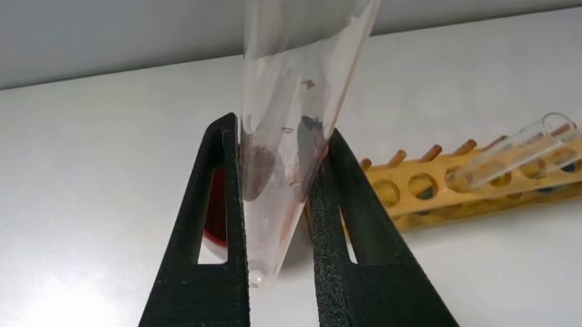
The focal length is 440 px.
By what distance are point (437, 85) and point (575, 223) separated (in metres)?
0.180

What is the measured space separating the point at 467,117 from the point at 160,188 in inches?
12.56

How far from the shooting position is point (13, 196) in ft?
1.291

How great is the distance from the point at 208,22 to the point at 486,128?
300 millimetres

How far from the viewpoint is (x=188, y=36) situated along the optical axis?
43.9 cm

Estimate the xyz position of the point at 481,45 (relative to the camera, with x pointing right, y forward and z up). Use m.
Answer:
(0.210, 0.511, 0.132)

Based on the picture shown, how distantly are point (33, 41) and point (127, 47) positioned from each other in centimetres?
8.9

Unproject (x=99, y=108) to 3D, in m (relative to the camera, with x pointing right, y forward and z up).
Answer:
(-0.200, 0.434, 0.058)

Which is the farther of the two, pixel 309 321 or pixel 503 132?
pixel 503 132

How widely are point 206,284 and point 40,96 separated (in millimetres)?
446

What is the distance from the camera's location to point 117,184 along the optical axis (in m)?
0.407

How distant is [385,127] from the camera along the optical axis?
0.458 metres

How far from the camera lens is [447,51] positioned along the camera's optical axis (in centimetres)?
50.3

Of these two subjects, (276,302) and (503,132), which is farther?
(503,132)

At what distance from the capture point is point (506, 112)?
18.88 inches

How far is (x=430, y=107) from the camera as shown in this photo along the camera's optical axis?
1.552ft

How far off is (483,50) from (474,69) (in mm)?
29

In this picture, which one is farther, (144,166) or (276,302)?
(144,166)

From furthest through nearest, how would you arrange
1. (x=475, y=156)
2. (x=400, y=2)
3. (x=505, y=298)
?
(x=400, y=2)
(x=505, y=298)
(x=475, y=156)

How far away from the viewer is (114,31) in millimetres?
402

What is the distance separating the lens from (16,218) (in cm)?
38.7

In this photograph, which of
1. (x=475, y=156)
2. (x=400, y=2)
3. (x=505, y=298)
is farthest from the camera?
(x=400, y=2)

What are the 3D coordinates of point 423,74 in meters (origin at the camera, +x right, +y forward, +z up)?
(0.140, 0.487, 0.095)
